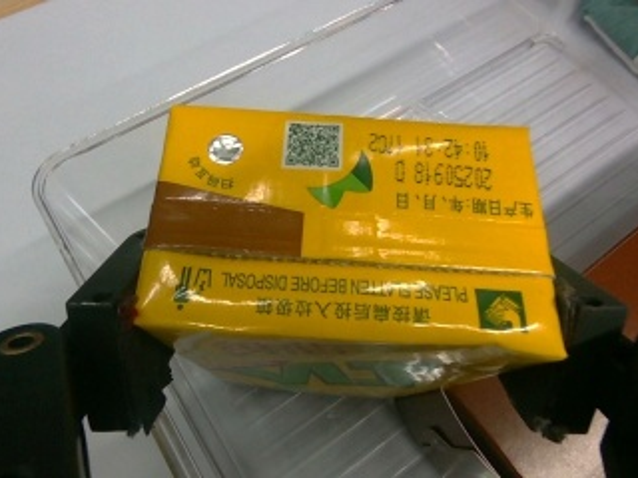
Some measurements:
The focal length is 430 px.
1. what depth is point <601, 198> at
I'd estimate 8.2in.
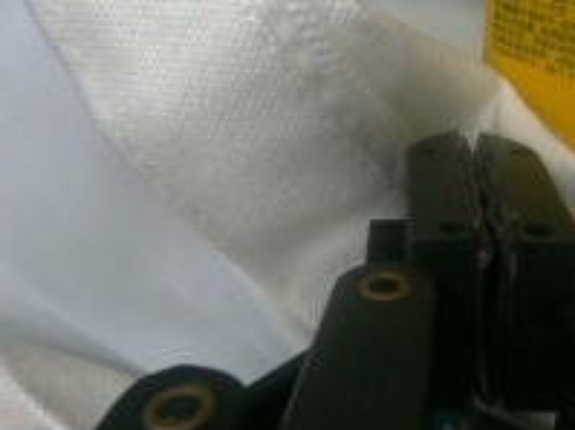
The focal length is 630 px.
2. what depth is point <313, 385> at
I'd estimate 2.2in.
